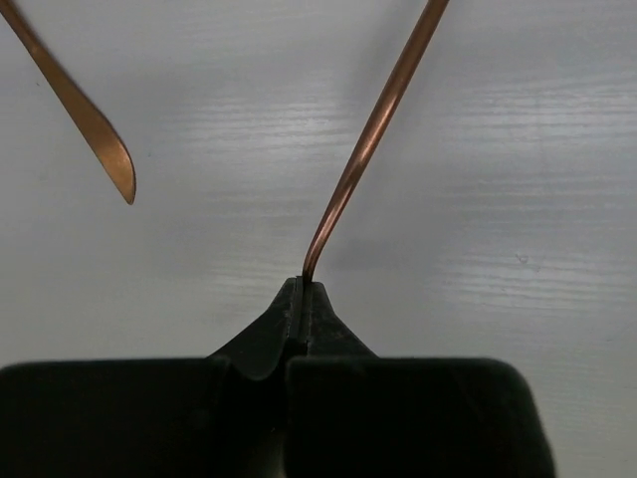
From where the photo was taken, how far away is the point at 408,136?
15.9 centimetres

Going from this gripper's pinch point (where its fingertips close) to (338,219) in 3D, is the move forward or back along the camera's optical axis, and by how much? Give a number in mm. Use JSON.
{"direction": "forward", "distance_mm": 24}

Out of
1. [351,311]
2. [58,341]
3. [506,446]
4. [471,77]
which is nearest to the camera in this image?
[506,446]

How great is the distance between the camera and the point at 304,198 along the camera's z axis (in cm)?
17.3

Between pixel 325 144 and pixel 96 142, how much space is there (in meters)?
0.106

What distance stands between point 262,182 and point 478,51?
10.0 centimetres

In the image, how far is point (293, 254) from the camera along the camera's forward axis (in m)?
0.182

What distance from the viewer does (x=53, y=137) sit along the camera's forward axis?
0.178 metres

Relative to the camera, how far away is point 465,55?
147 mm

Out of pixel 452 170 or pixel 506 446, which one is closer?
pixel 506 446

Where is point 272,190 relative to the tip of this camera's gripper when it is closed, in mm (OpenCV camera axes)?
(-16, -40, 24)

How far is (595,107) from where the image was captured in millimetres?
146

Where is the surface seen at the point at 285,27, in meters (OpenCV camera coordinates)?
(-0.014, -0.085, 0.151)

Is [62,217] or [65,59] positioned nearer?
[65,59]

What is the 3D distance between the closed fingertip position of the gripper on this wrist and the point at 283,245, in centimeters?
3.7

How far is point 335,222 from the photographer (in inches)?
6.75

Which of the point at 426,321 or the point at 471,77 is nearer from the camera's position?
the point at 471,77

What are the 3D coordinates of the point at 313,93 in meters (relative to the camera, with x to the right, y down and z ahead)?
(-0.003, -0.061, 0.158)

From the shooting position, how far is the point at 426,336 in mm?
185

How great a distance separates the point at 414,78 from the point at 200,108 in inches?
3.51

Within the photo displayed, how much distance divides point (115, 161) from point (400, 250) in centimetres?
13.7

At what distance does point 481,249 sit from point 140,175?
15.7 centimetres

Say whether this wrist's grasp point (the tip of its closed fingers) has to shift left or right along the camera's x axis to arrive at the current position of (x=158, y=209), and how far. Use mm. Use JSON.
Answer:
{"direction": "left", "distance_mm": 71}

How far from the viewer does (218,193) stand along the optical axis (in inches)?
6.95

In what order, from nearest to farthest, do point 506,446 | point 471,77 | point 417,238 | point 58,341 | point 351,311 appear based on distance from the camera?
point 506,446
point 351,311
point 471,77
point 417,238
point 58,341

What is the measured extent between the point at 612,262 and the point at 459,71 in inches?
4.06

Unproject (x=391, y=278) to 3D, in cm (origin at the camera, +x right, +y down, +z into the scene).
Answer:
(3.2, 1.5, 17.9)
